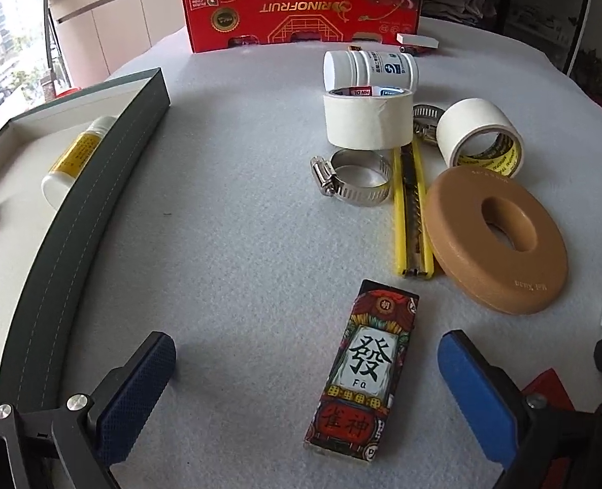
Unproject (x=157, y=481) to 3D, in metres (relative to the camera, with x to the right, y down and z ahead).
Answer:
(-0.051, 0.083, 0.078)

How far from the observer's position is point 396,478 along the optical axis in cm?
8.0

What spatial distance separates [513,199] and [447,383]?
0.325ft

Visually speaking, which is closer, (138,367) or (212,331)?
(138,367)

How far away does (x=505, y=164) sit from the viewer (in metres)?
0.150

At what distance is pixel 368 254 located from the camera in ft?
0.446

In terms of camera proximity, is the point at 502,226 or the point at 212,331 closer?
the point at 212,331

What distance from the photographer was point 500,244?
112 mm

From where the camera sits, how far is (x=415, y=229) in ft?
0.445

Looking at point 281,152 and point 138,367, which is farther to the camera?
point 281,152

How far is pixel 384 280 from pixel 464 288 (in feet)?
0.112

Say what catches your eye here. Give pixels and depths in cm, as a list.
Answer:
- green tray (75, 225): 11.7 cm
- felt table (237, 215): 15.1 cm
- printed box (360, 373): 9.6 cm

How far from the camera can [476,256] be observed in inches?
4.21

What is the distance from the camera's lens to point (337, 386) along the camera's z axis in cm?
9.4

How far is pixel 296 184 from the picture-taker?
164 millimetres

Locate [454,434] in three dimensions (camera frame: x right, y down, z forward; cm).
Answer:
(5.5, 6.8, 8.7)

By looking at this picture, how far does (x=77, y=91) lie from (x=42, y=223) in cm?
14.0
